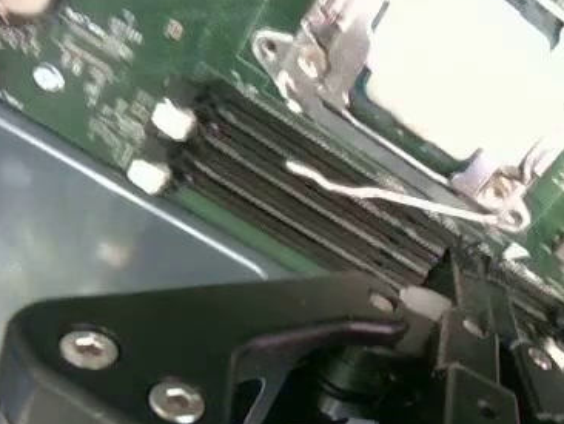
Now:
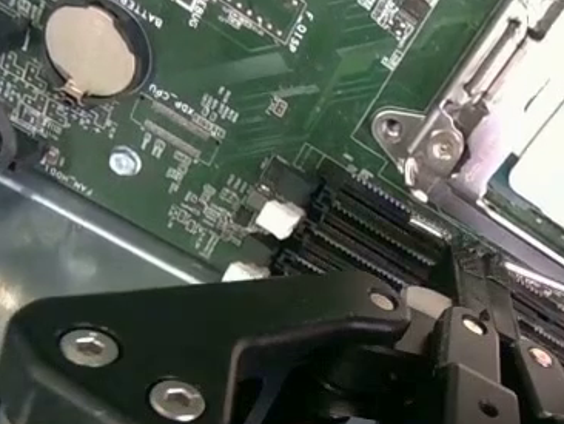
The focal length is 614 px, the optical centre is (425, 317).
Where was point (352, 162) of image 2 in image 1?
[239, 79]
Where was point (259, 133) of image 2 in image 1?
[161, 52]
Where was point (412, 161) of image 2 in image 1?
[286, 75]
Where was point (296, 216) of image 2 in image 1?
[188, 118]
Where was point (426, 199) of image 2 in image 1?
[300, 110]
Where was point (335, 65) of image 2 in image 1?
out of view
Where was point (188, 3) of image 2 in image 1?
out of view
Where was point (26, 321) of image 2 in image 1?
on the gripper
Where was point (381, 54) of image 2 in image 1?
out of view
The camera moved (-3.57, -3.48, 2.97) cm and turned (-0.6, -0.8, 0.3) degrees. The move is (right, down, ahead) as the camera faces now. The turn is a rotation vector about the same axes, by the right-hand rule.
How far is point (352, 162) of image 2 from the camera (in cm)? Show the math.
In image 1: (239, 79)
Lens distortion: small
With the camera's turn undone = (239, 79) rotated by (0.6, 0.8, -0.3) degrees = (246, 74)
Shift in x = 246 - 352 = -106 px
Pixels from centre = 246 - 425 = -179 px
Depth = (focal length * move right - pixels from centre * move ahead) / shift = (614 * (-3.57) - (-179) * 2.97) / (-106) = (-2191.98 - (-531.63)) / (-106) = -1660.35 / (-106) = 15.7 cm
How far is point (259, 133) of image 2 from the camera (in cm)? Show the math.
In image 1: (161, 52)
Lens distortion: small
With the camera's turn undone = (161, 52) rotated by (0.6, 0.8, -0.3) degrees = (169, 47)
Shift in x = 169 - 259 = -90 px
Pixels from centre = 169 - 425 = -256 px
Depth = (focal length * move right - pixels from centre * move ahead) / shift = (614 * (-3.57) - (-256) * 2.97) / (-90) = (-2191.98 - (-760.32)) / (-90) = -1431.66 / (-90) = 15.9 cm
